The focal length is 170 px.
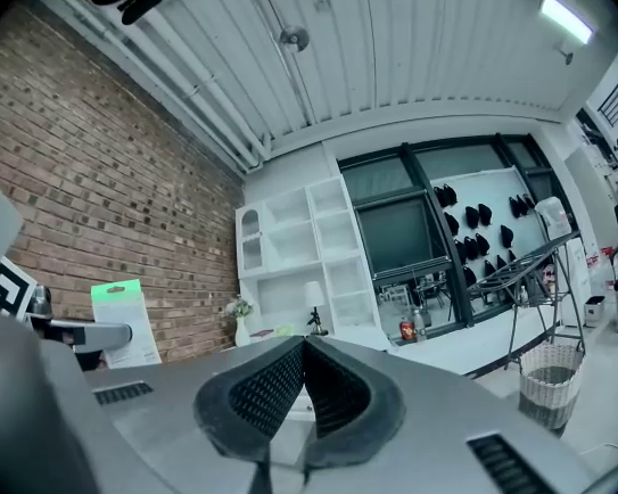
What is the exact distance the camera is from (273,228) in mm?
1465

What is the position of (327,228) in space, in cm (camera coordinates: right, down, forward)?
(15.7, -16.2, 147.6)

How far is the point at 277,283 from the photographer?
62.84 inches

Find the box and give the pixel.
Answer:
(120, 305)

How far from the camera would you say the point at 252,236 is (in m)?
1.418

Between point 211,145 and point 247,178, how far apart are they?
65.8 cm

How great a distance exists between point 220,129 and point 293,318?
1851 millimetres

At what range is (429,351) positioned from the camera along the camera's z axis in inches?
43.69

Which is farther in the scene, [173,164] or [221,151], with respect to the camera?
[221,151]

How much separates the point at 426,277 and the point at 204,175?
7.919 feet

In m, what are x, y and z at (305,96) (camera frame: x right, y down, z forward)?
(-0.022, -1.628, 1.536)

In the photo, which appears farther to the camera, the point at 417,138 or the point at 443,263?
the point at 417,138

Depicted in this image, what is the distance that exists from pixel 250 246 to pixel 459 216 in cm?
220.3

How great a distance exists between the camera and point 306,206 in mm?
1623

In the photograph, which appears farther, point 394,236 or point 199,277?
point 394,236

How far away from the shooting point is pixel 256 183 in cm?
205.5

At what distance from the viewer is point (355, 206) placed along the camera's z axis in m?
1.877

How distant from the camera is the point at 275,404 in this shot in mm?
70
